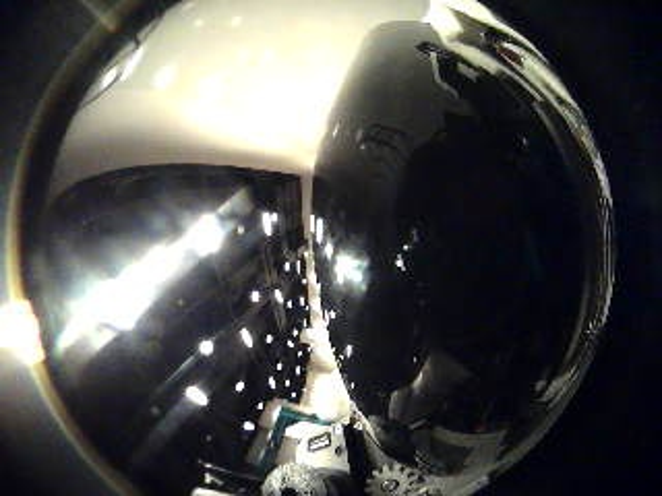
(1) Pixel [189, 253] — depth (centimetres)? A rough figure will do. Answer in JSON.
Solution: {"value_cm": 221}
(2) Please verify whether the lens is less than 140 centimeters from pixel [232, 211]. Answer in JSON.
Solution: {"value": false}
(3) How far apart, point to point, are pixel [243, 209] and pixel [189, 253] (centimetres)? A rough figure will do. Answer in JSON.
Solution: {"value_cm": 168}
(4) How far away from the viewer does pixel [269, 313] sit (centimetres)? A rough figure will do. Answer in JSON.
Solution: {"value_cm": 426}
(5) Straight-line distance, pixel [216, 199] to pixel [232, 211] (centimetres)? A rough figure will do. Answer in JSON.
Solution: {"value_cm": 48}
